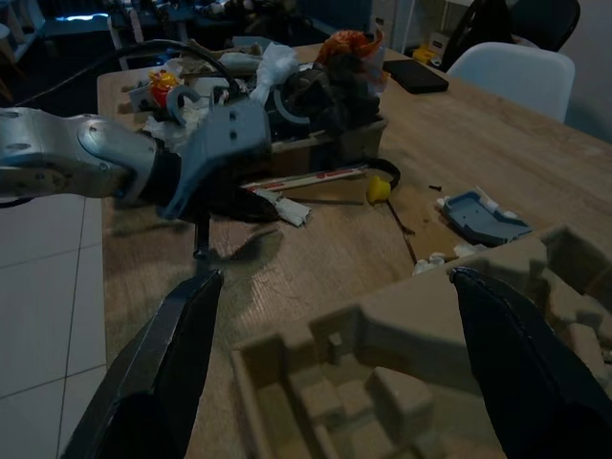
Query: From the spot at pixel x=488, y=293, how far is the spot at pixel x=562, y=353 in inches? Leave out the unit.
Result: 0.8
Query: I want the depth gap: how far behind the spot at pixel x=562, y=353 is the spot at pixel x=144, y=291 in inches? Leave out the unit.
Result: 10.0
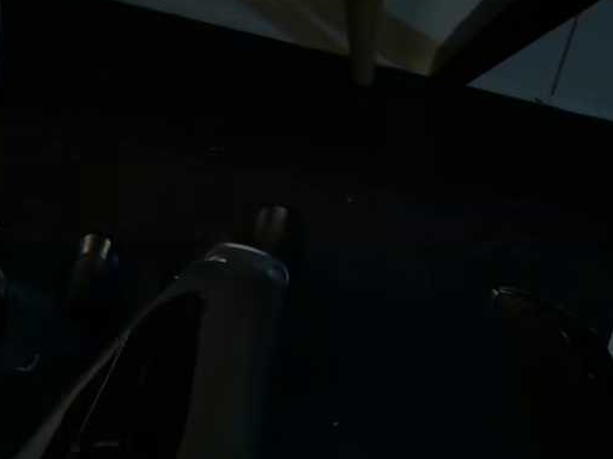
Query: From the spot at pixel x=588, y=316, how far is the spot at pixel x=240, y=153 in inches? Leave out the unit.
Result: 21.4
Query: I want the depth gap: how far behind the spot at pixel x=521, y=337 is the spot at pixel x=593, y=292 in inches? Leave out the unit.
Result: 23.1
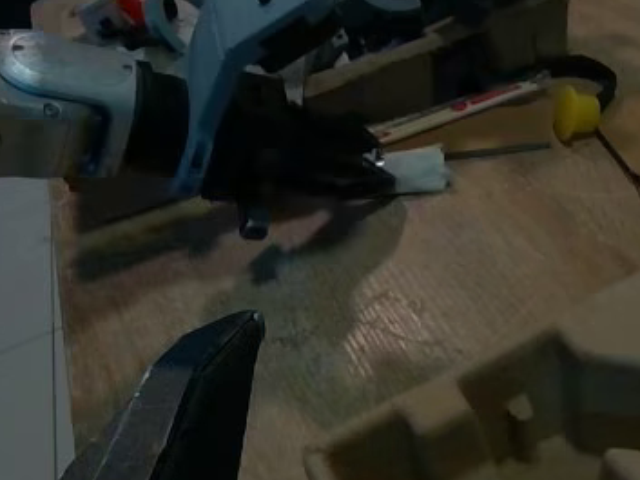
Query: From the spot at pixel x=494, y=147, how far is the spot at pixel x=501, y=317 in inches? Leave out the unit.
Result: 5.4
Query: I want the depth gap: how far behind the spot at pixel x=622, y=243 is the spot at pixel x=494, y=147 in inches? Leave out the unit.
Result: 3.4
